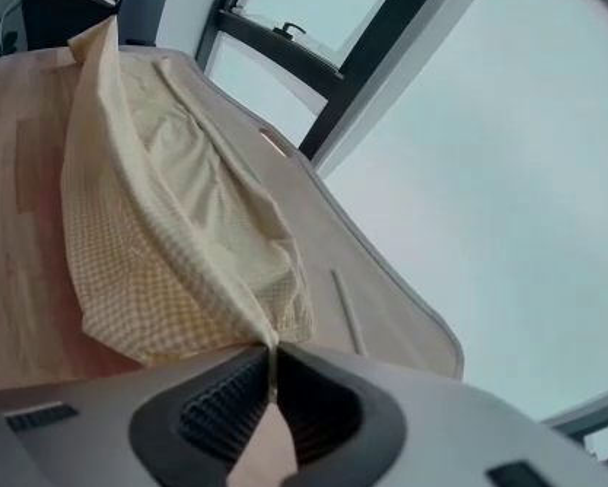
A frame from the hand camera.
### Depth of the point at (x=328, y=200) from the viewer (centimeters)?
47.3

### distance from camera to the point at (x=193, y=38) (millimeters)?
789

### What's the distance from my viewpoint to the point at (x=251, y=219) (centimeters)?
31.3

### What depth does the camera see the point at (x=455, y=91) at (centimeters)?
51.9

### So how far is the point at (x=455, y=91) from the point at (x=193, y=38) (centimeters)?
123.3

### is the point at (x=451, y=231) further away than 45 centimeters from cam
Yes.

